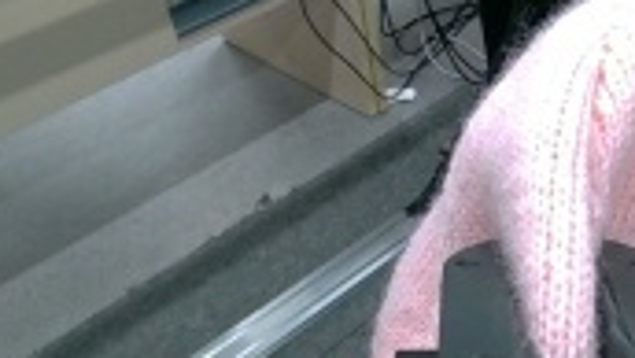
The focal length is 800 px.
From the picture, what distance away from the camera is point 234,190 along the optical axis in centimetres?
160.9

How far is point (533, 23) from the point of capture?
1472 millimetres

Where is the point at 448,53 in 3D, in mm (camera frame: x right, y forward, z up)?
(311, 1892, 293)

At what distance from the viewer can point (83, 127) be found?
187.2 cm

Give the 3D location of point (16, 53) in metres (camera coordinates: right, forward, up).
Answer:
(-0.419, 1.265, 0.174)

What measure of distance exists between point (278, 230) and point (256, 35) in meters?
0.618

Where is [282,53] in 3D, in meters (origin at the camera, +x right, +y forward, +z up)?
(-0.069, 1.901, 0.280)

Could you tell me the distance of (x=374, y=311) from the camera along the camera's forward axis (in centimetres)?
129.9

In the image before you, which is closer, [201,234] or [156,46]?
[156,46]

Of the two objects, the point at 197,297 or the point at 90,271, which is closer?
the point at 197,297

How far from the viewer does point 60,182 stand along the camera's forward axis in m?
1.720

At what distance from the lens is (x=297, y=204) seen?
5.069ft

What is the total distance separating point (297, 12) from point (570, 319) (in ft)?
5.592

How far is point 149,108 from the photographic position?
1.889 metres

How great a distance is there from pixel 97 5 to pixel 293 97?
0.604 metres

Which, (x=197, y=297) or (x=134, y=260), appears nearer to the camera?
(x=197, y=297)

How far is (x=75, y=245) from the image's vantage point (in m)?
1.559

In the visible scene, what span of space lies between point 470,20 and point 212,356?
1129 mm

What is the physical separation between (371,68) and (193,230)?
19.65 inches

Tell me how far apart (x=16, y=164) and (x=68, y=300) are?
466 millimetres

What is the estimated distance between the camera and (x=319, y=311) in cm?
131.9
